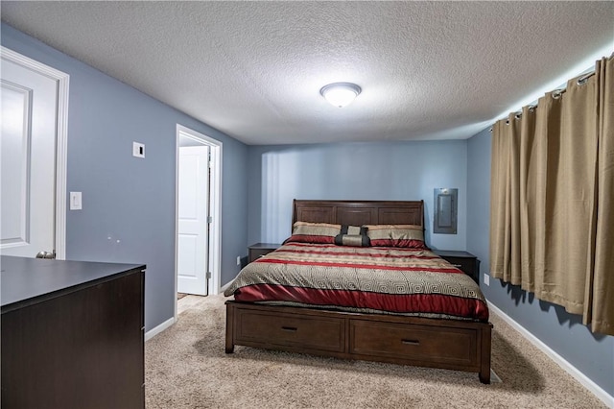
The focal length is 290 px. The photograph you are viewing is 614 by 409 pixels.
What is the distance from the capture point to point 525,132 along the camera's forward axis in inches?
100

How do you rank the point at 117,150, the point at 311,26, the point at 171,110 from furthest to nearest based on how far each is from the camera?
the point at 171,110 > the point at 117,150 > the point at 311,26

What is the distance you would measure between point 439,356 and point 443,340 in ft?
0.40

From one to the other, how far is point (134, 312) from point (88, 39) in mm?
1684

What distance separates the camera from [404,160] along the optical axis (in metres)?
4.44

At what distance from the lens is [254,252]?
13.9 ft

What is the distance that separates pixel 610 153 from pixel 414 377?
1.89m

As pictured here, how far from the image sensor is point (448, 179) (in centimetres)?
429

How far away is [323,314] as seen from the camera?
2.25 metres

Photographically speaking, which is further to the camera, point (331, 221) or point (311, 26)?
point (331, 221)

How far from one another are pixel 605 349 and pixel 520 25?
2.07m

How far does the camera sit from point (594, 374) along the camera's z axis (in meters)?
1.94

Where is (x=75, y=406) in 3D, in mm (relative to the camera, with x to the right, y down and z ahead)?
(-718, 626, 895)

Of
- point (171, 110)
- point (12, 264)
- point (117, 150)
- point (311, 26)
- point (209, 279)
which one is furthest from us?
point (209, 279)

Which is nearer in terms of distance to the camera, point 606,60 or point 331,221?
point 606,60

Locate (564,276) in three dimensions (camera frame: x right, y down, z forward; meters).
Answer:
(1.83, 0.52, 2.06)

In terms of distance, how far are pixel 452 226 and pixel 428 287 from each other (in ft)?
8.28

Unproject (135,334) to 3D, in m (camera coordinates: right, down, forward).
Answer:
(-0.67, 0.51, 1.13)

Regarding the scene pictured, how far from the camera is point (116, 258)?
2.33m

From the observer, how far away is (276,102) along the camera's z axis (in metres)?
2.79

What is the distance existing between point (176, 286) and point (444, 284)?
259 centimetres

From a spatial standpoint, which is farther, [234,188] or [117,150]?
[234,188]

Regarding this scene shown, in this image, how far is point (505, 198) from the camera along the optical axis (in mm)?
2918
